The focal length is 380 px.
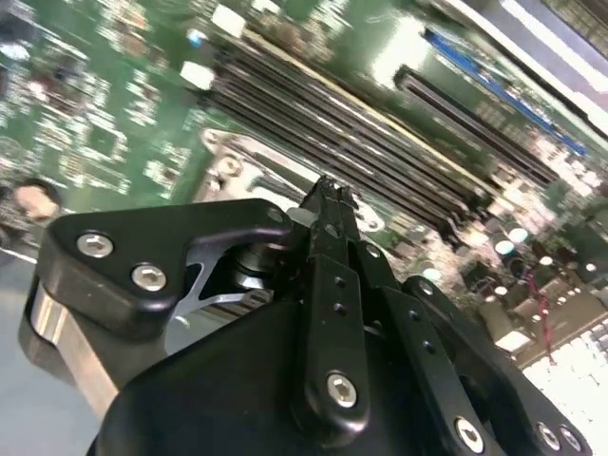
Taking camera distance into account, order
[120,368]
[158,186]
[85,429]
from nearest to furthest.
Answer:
[120,368] → [158,186] → [85,429]

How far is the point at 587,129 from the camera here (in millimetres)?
101

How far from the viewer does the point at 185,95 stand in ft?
0.545

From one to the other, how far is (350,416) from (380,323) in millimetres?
38

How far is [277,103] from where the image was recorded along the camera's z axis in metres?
0.164

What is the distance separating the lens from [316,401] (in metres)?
0.059

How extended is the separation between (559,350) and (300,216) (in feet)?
0.568

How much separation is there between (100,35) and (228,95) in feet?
0.185

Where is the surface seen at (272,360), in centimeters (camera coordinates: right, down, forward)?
(-0.6, 2.5, 7.1)

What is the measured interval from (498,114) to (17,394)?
0.371m

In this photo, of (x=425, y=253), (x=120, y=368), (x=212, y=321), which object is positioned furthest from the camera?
(x=212, y=321)

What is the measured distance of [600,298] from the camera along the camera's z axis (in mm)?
192

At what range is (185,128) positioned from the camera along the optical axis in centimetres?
17.5

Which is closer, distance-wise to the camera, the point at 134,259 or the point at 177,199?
the point at 134,259

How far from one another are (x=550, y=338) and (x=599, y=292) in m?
0.036

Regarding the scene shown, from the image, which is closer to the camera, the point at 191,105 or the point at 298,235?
the point at 298,235

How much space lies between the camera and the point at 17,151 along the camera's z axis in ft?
0.605

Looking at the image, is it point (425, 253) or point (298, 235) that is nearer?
point (298, 235)

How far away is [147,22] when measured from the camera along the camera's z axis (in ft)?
0.492

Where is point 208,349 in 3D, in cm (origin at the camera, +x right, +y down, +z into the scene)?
(-1.7, 2.2, 6.7)

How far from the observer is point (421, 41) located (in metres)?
0.151

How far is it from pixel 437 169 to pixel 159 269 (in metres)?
0.148

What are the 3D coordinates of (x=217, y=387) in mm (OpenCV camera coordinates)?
(-14, 26, 61)
